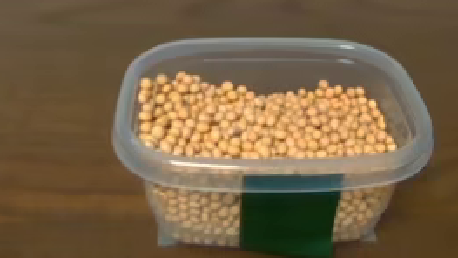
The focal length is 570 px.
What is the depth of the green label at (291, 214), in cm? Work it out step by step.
Physical size ~ 4.4 cm
Edge pixels: (243, 212), (335, 217)
Size in the image = sqrt((335 - 243)**2 + (217 - 212)**2) = 92 px
Distance from the camera = focal length * physical size / size in the image = 570 * 4.4 / 92 = 27.3 cm
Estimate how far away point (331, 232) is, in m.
0.283
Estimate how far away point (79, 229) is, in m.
0.310
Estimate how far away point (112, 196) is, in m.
0.331
